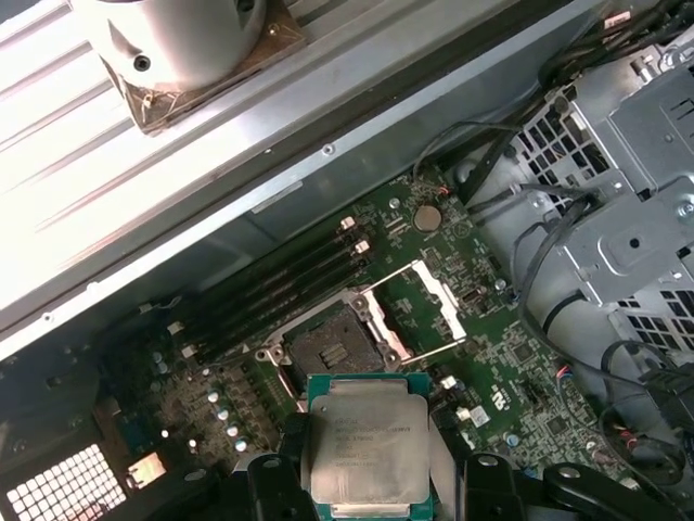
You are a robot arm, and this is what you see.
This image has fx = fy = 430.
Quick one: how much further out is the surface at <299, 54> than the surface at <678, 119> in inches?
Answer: Roughly 4.6 inches farther from the camera.
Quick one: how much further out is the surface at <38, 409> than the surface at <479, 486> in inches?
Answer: Roughly 5.0 inches farther from the camera.
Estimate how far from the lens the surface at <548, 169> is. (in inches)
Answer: I'd say 12.4 inches.
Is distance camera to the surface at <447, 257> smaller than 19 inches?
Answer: Yes
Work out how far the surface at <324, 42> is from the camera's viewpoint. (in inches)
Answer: About 14.4 inches.
